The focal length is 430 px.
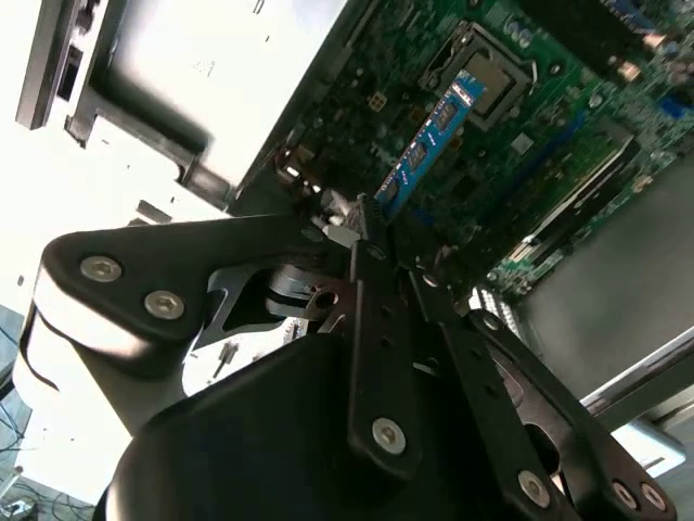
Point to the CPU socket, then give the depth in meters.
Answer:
(488,71), 0.303 meters

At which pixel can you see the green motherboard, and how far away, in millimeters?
(564,130), 319 millimeters

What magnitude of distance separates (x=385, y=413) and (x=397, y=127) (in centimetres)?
29.6

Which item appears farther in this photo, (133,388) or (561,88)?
(561,88)

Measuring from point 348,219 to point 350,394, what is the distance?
98mm

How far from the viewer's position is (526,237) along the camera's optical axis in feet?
0.964

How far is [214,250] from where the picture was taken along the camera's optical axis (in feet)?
0.311

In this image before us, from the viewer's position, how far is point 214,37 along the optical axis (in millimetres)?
185

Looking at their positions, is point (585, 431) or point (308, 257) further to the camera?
point (308, 257)

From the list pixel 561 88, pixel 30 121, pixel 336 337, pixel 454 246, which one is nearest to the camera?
pixel 336 337

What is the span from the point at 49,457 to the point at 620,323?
7.289ft

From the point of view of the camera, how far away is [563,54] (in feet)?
0.974

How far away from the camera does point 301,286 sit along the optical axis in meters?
0.114

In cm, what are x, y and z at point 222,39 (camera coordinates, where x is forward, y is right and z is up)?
(18.5, -5.3, 9.4)

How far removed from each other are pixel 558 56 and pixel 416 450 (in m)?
0.319

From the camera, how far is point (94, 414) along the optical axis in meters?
0.071

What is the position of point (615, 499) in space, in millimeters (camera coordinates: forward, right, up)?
(79, 50, -45)

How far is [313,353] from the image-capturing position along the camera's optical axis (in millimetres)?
85

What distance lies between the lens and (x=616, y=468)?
87 millimetres

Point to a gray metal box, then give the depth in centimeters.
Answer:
(218, 65), 19.1 centimeters
